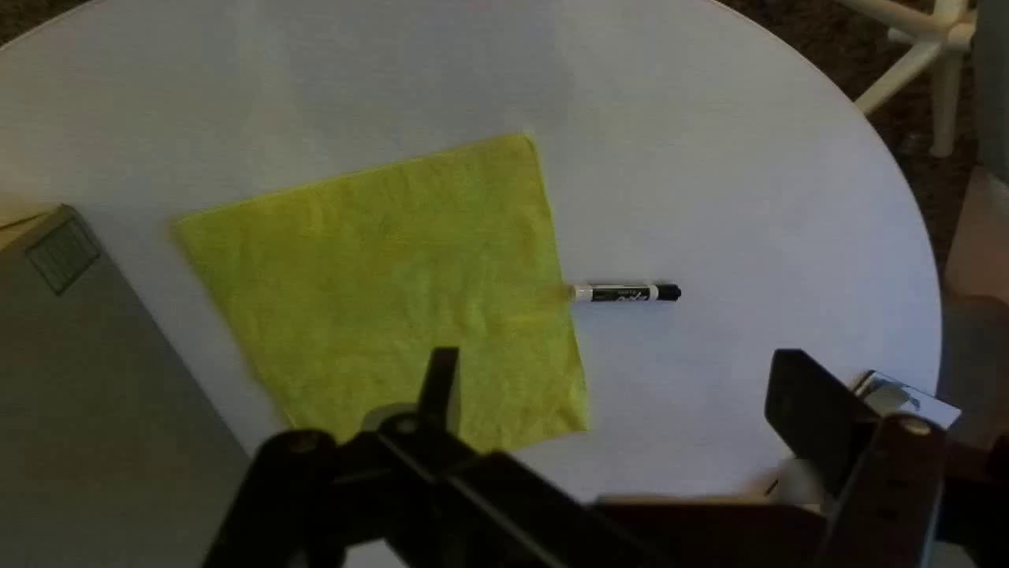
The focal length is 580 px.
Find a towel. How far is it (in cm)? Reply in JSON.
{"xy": [393, 293], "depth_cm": 56.5}
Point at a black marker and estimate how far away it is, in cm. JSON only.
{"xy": [627, 293], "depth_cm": 60.1}
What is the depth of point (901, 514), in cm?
8.5
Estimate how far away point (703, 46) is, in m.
0.51
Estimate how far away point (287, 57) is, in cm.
45.7
